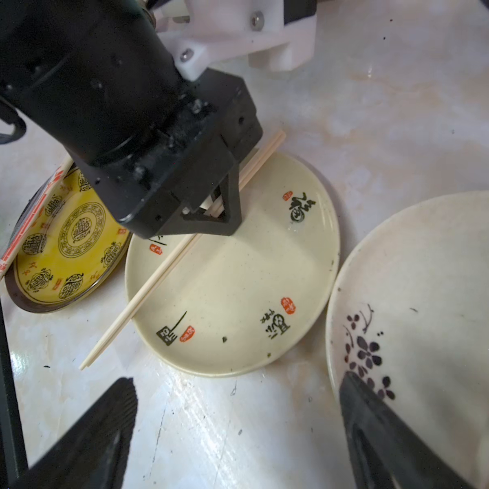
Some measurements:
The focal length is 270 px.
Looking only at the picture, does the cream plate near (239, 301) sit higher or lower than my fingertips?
Higher.

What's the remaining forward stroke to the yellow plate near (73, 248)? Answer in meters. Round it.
About 0.16 m.

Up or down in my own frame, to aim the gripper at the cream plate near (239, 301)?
Down.

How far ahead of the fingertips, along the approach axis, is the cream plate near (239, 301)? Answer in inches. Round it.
About 3 in.

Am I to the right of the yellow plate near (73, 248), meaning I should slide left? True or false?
True.

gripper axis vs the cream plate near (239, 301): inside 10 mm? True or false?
False.

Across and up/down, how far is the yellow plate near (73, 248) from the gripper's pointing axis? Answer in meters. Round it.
Left by 0.15 m, then down by 0.04 m.

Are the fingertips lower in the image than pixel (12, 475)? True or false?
False.

